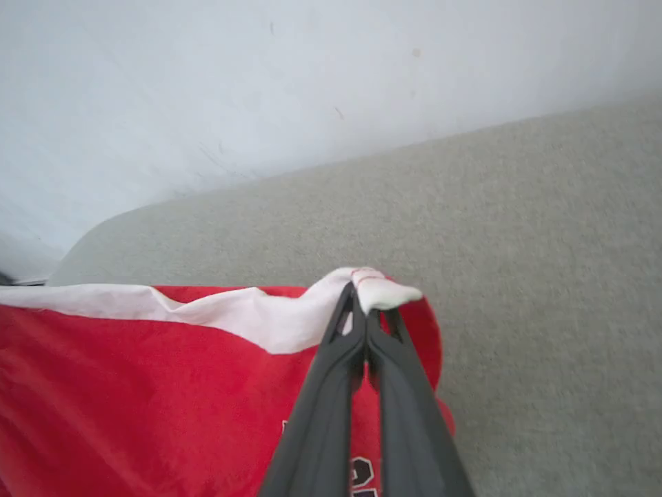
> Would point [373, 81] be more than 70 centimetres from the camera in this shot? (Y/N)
N
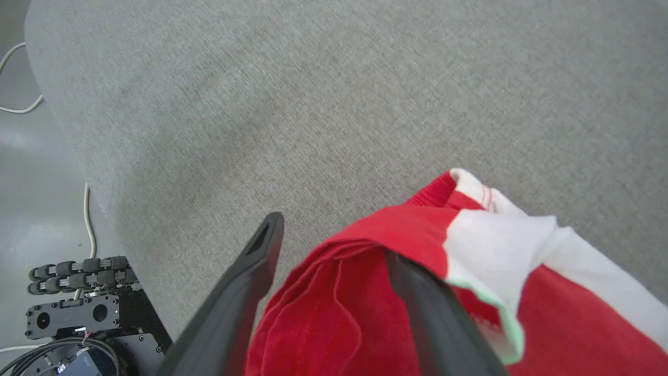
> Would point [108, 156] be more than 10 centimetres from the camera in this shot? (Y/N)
Y
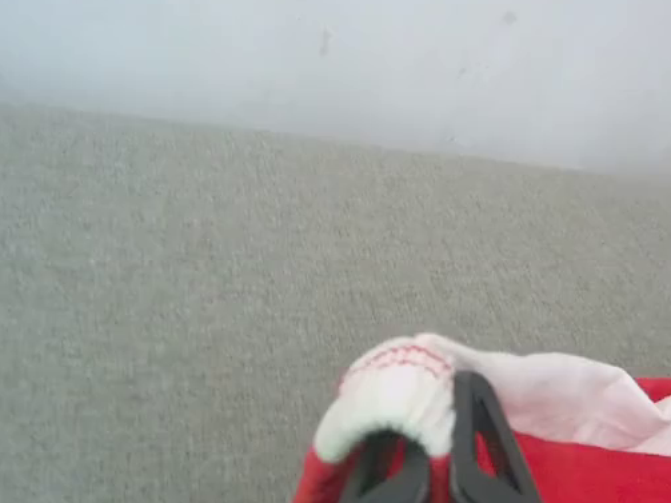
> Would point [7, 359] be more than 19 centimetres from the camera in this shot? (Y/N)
Y
